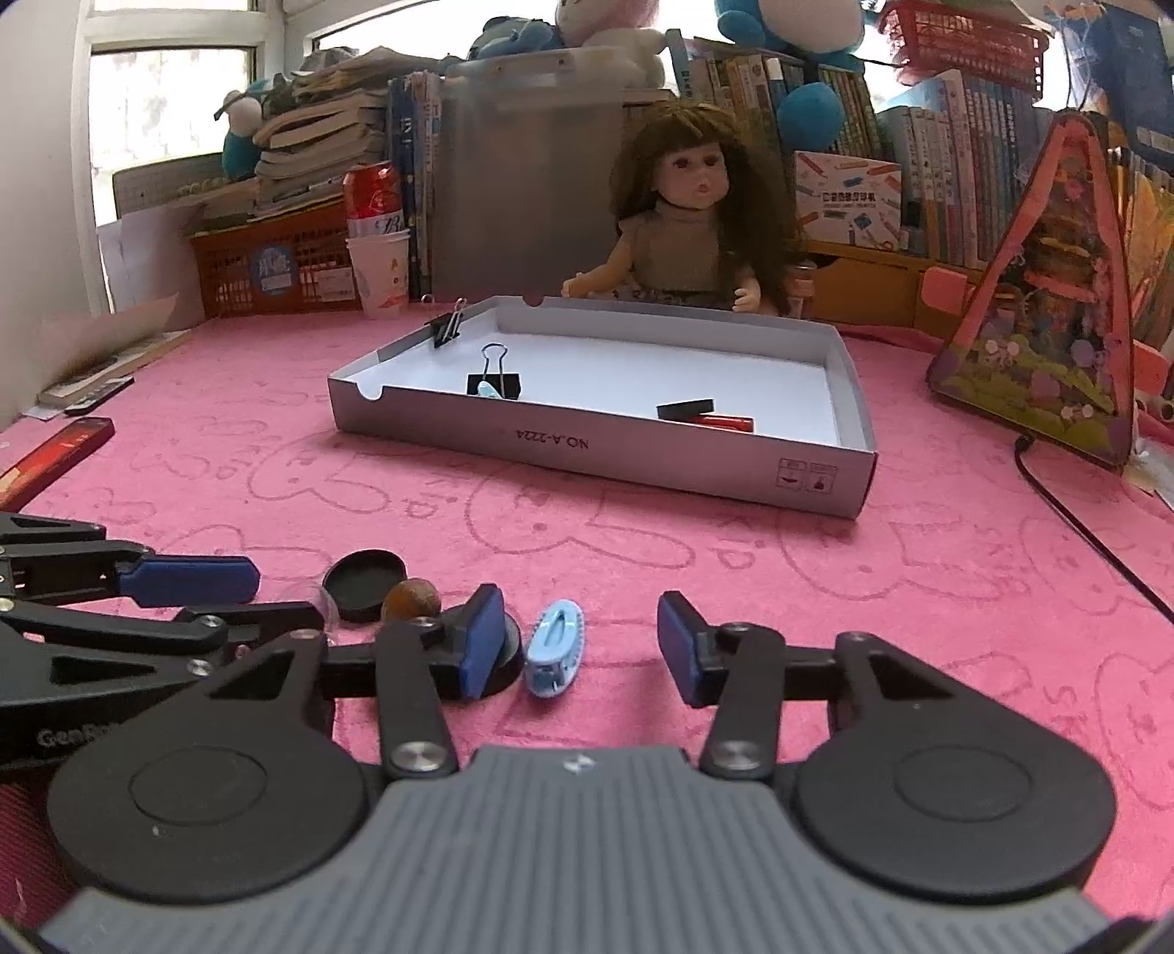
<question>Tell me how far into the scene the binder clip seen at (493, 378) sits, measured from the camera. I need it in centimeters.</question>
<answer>~34.0 cm.</answer>
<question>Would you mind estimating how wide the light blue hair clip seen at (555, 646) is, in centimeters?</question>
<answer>~1.7 cm.</answer>
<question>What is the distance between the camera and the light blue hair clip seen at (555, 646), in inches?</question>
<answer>~6.3 in.</answer>
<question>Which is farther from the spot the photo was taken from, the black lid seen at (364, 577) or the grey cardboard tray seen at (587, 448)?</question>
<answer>The grey cardboard tray.</answer>
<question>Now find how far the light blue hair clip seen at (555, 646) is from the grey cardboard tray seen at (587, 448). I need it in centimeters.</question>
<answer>~11.8 cm.</answer>
